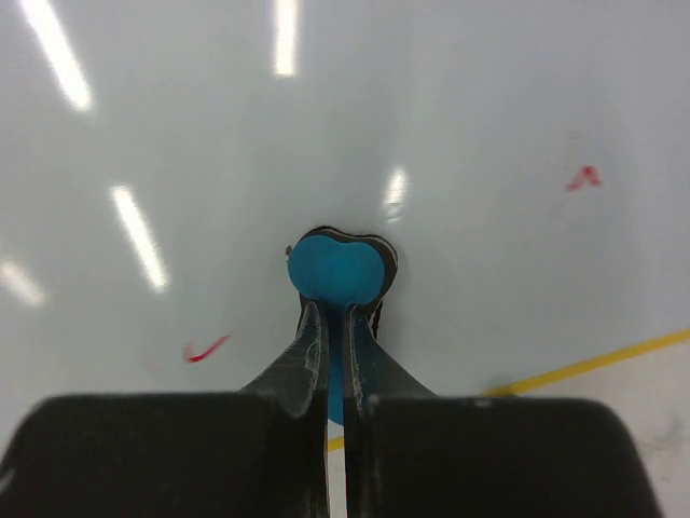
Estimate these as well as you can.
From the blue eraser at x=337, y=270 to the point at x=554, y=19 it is 0.113m.
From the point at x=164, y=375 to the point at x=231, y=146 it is 0.094m.
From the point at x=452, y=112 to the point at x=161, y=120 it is 0.100m.
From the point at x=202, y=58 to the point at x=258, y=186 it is 0.045m.
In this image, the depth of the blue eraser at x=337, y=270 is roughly 0.140m.
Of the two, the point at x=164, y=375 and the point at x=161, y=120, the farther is the point at x=164, y=375.
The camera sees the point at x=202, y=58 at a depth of 0.137m.
